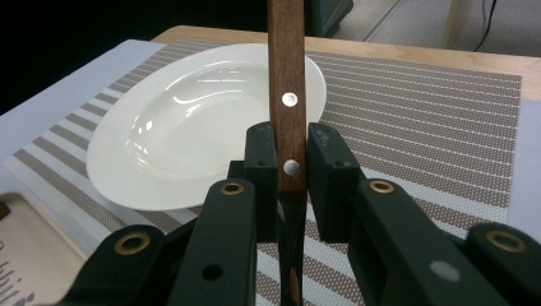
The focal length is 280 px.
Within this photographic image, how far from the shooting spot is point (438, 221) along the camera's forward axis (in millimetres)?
169

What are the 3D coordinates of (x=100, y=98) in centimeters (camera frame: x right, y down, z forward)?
(-22.9, -7.5, 37.3)

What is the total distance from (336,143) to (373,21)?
6.860 ft

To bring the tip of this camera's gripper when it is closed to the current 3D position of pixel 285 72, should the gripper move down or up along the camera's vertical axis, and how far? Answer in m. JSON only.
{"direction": "up", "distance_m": 0.038}

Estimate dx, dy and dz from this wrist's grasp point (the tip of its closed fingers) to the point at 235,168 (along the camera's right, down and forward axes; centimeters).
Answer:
(-2.0, -0.3, -2.2)

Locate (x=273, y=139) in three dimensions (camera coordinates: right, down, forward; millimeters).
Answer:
(1, -5, 92)

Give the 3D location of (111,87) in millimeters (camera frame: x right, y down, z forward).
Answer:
(-222, -94, 387)

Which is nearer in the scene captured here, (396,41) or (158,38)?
(158,38)

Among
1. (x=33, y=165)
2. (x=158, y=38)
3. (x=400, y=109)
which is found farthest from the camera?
(x=158, y=38)

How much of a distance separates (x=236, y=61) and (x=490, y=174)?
24.4 cm

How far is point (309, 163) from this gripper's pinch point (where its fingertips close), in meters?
0.02

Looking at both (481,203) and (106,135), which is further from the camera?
(106,135)

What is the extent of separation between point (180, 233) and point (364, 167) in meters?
0.17

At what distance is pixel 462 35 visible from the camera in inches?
59.09

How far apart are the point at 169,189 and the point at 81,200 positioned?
0.11m

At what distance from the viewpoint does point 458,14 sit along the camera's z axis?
4.233 ft

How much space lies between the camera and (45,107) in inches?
15.26

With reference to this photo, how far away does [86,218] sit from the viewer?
9.09 inches

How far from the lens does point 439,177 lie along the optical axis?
0.19 metres

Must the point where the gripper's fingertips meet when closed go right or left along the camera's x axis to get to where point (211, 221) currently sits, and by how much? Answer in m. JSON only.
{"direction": "left", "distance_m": 0.022}

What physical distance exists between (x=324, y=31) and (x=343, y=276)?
170.4 cm

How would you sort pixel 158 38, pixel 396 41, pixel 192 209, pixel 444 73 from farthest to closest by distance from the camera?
pixel 396 41 → pixel 158 38 → pixel 444 73 → pixel 192 209

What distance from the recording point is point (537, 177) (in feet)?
0.57

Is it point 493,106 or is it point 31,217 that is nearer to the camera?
point 493,106

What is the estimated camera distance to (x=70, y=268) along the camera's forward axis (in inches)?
7.81

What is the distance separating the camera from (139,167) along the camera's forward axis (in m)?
0.23

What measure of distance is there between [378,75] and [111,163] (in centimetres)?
26.2
